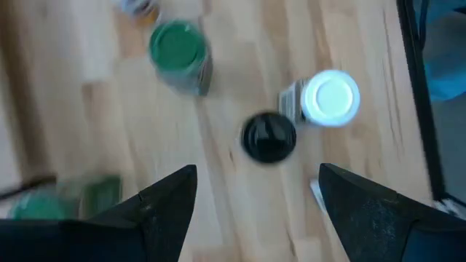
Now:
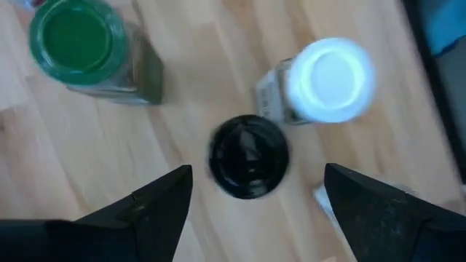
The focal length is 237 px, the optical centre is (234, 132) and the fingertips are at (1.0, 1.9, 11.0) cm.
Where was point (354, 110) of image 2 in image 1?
[345, 119]
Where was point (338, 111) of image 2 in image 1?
[334, 119]
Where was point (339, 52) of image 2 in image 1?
[338, 80]
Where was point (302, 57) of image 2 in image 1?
[313, 80]
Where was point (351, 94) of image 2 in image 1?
[344, 108]
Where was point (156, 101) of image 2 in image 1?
[203, 93]
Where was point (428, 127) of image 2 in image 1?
[413, 147]
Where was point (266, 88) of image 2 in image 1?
[286, 96]
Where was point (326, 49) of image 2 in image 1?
[329, 77]
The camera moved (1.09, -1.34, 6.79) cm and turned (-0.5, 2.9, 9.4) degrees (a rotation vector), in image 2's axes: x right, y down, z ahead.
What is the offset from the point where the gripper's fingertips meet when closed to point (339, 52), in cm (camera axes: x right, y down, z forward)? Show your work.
In image 1: (338, 80)
Lens distortion: small
With the camera's turn undone = (338, 80) rotated by (0.5, -2.9, -9.4) degrees = (314, 64)
Shift in x = 314 - 339 = -25 px
Pixels from centre = 314 - 234 = 80 px
Depth = (focal length * move right - pixels from centre * move ahead) / shift = (237 * 1.09 - 80 * 6.79) / (-25) = (258.33 - 543.2) / (-25) = -284.87 / (-25) = 11.4 cm
Right of the camera = (x - centre x) * depth / focal length = (339 - 234) * 11.4 / 237 = 5.1 cm
Down from the camera = (y - centre y) * depth / focal length = (52 - 132) * 11.4 / 237 = -3.8 cm
Offset = (right, down, depth) - fingertips = (5.1, -3.8, 11.4) - (1.0, 1.9, 11.0) = (4.1, -5.7, 0.4) cm
Between the fingers? no
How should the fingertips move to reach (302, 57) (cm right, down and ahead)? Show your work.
In image 1: (313, 80)
Lens distortion: small, but the shift is too small to rely on once the turn is undone
Estimated depth ~ 12.4 cm
Right of the camera = (x - centre x) * depth / focal length = (302 - 234) * 12.4 / 237 = 3.6 cm
Down from the camera = (y - centre y) * depth / focal length = (57 - 132) * 12.4 / 237 = -3.9 cm
Offset = (right, down, depth) - fingertips = (3.6, -3.9, 12.4) - (1.0, 1.9, 11.0) = (2.6, -5.8, 1.4) cm
Between the fingers? no
